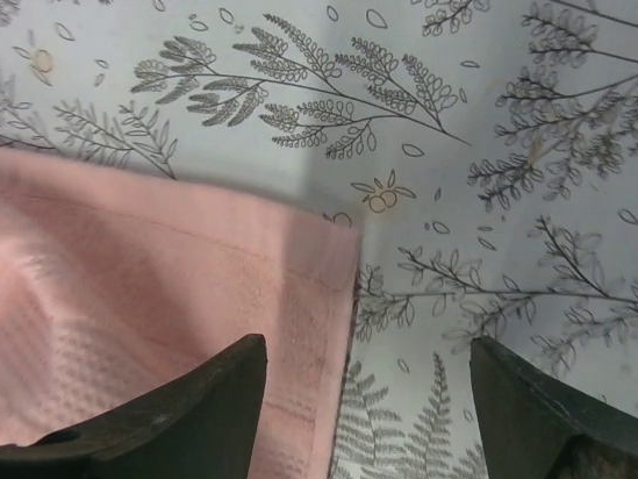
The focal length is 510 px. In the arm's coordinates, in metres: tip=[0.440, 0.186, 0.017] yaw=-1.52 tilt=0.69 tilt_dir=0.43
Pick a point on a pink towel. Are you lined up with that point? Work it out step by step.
Pink towel: at (72, 276)
Spot straight below the gripper: (380, 328)
Error right in the image: about -0.089 m
Error up in the image: about 0.018 m
Image right, in the arm's axes = (cos(yaw), sin(yaw)) = (cos(-1.52), sin(-1.52)) = (0.051, -0.999)
Image up, in the arm's axes = (-sin(yaw), cos(yaw)) = (0.999, 0.051)
Move = error right * image right + error up * image up = -0.089 * (0.051, -0.999) + 0.018 * (0.999, 0.051) = (0.013, 0.090) m
Target = tip + move = (0.440, 0.186) + (0.013, 0.090) = (0.453, 0.276) m
Length of the move = sqrt(0.013^2 + 0.090^2) = 0.091 m
Lined up (within 0.02 m)? 0.091 >= 0.02, so no
